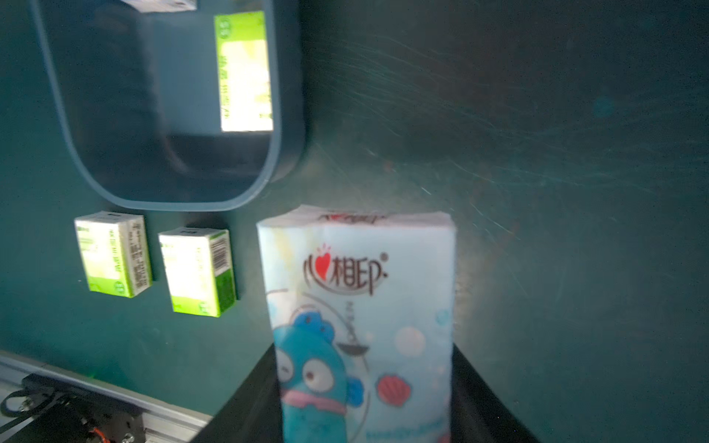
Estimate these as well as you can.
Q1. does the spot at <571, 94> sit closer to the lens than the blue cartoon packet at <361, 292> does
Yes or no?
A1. No.

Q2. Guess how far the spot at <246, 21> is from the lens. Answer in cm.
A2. 17 cm.

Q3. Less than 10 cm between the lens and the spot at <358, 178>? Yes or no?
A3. No.

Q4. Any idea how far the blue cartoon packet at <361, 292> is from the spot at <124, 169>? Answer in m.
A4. 0.22 m.

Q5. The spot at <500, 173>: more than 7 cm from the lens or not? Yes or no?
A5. Yes.

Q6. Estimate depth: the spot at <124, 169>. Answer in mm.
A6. 189 mm.

